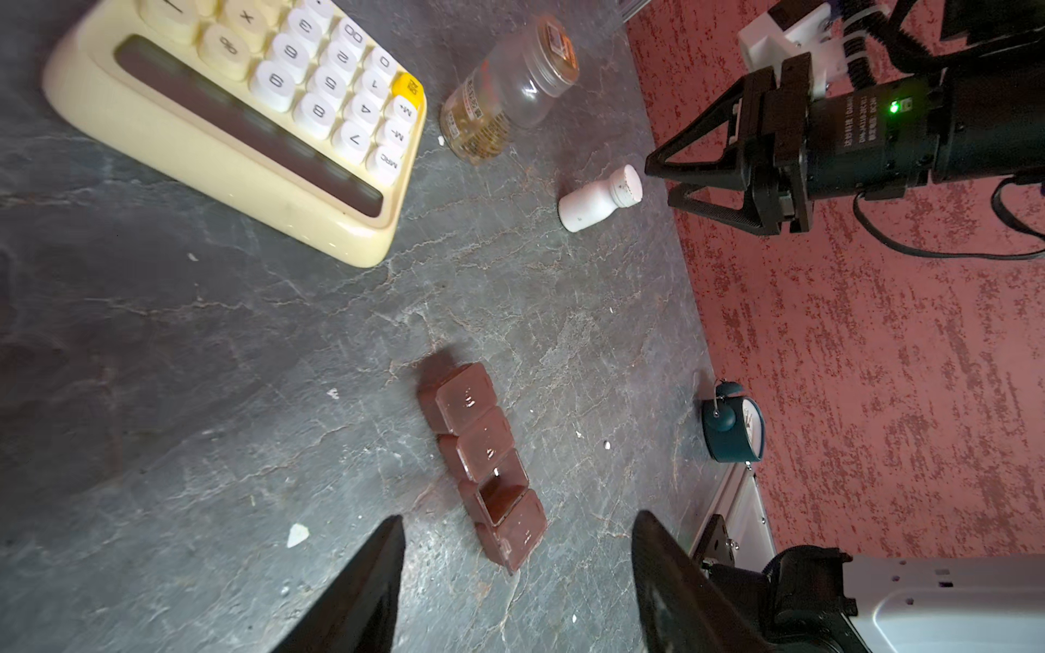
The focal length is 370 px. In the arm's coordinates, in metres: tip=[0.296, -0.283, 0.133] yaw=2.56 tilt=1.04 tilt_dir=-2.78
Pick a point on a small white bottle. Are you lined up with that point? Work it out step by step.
Small white bottle: pixel (585, 207)
Where the gripper would land if lowered straight down: (333, 497)
Offset right in the picture ~ 0.180 m
Offset up in the picture ~ 0.219 m
Picture right, in the arm's axes = (cos(yaw), sin(yaw)) = (cos(2.56), sin(2.56)) = (-0.836, 0.549)
Picture up, in the arm's axes = (-sin(yaw), cos(yaw)) = (-0.549, -0.836)
Move = offset right * picture right + offset up * picture up = 0.180 * (-0.836, 0.549) + 0.219 * (-0.549, -0.836) = (-0.271, -0.084) m
Goal = tip + move = (0.296, -0.283) + (-0.271, -0.084) = (0.025, -0.367) m
Distance to move = sqrt((-0.271)**2 + (-0.084)**2) = 0.284 m
Lined up (within 0.02 m)? 0.284 >= 0.02, so no
